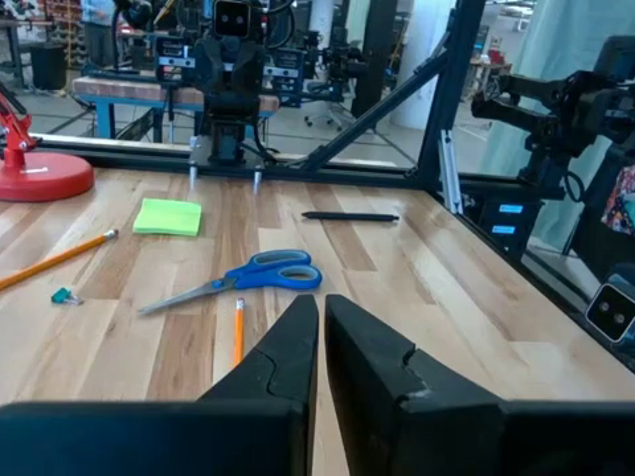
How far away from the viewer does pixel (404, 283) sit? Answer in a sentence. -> The camera is 474 millimetres from pixel (404, 283).
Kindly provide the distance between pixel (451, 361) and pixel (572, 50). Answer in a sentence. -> My estimate is 2777 millimetres.
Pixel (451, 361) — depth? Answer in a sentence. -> The camera is 364 millimetres from pixel (451, 361).
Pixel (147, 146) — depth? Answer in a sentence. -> It's about 762 millimetres away.
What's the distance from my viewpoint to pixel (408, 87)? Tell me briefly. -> Estimated at 725 millimetres.
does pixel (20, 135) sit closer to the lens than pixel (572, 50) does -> yes
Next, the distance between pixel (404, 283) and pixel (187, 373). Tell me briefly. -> approx 257 millimetres
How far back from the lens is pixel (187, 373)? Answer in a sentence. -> It's about 307 millimetres away.
